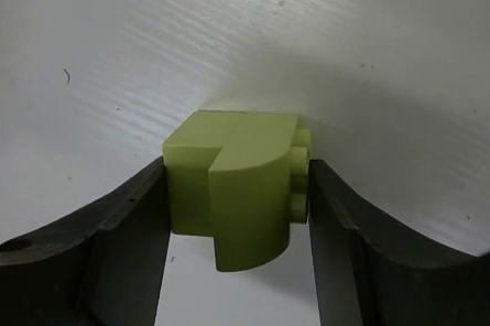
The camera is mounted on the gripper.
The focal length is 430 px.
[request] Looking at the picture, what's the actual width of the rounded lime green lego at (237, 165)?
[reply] 4.1 centimeters
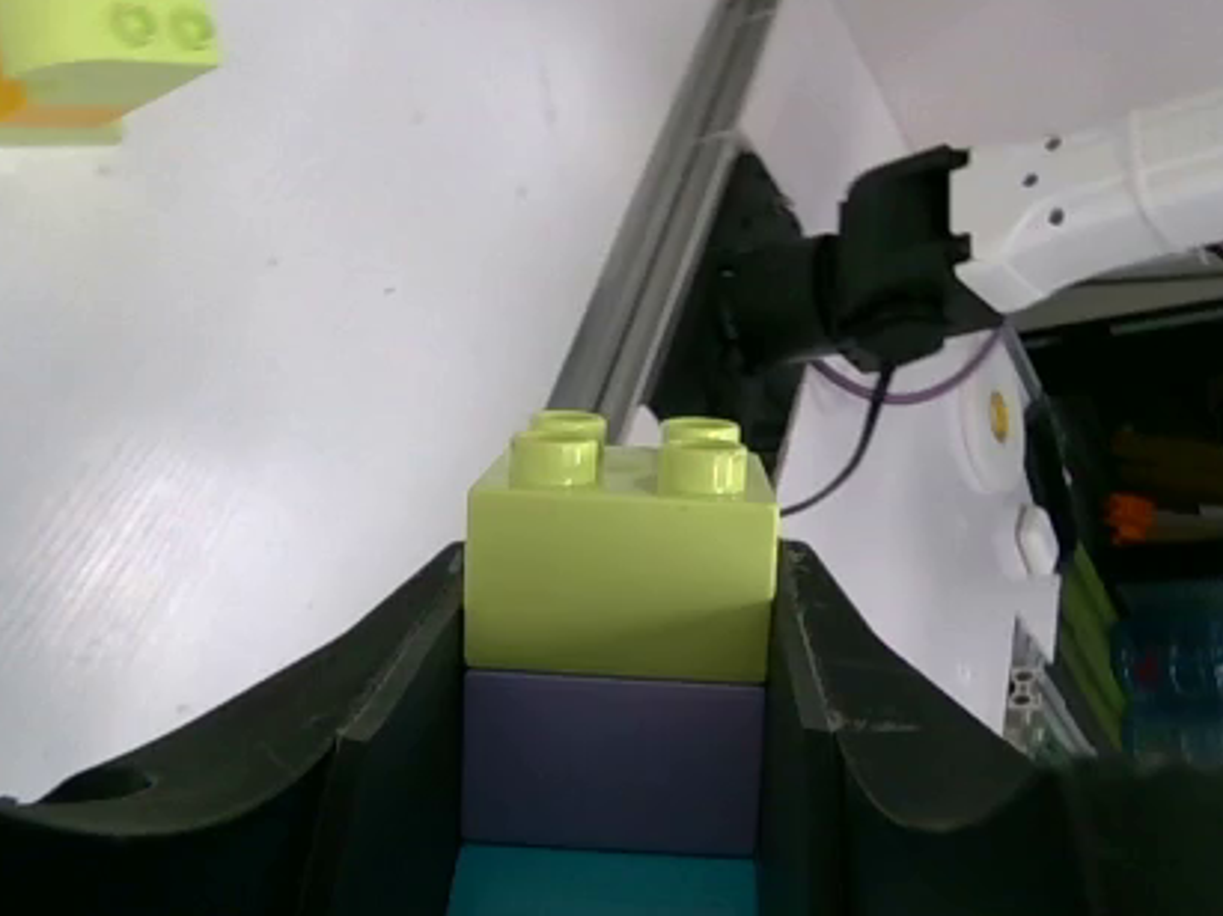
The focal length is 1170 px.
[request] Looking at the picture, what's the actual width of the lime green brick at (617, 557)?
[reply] 3.1 centimeters
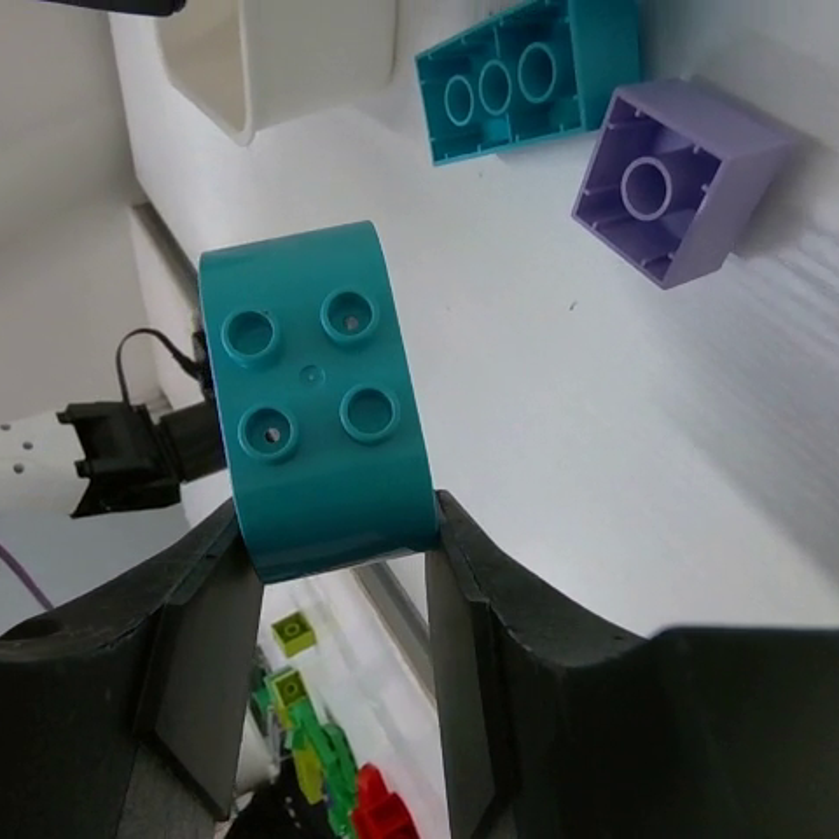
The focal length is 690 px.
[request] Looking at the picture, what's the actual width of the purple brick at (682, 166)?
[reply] 3.7 centimeters
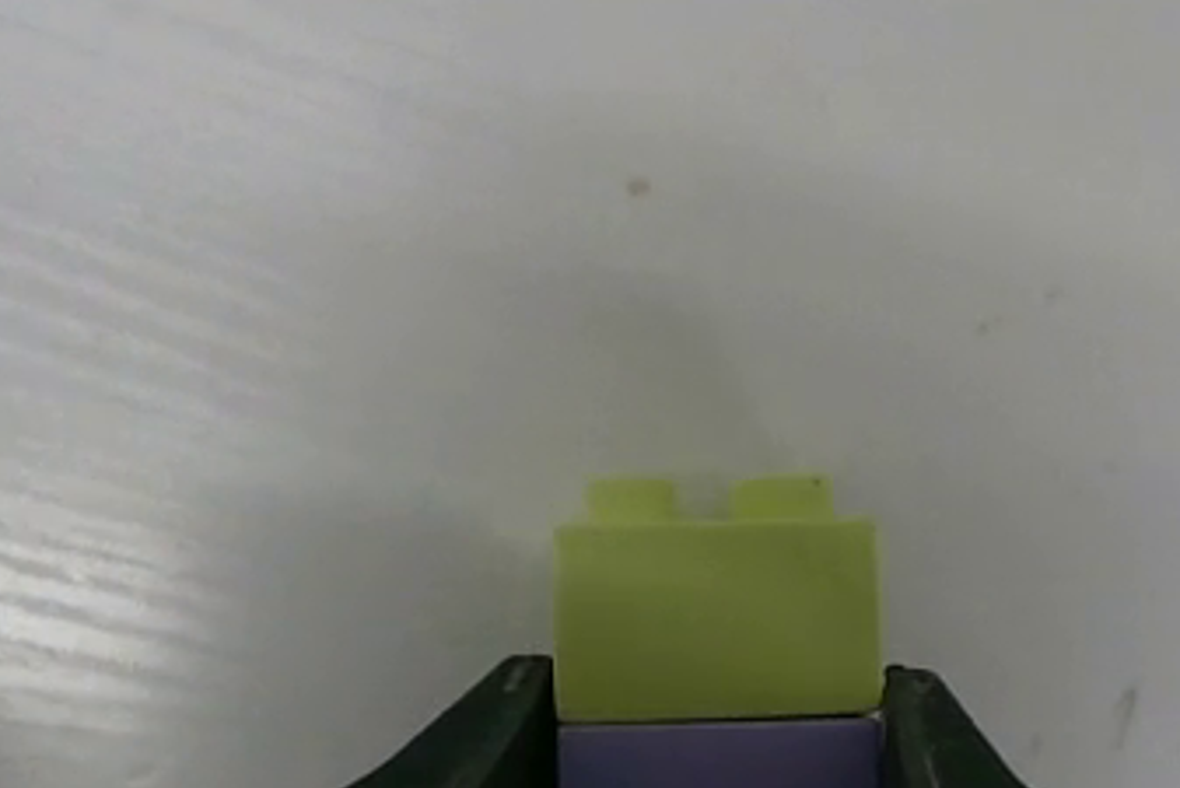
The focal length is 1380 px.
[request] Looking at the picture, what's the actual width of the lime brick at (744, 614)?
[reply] 1.9 centimeters
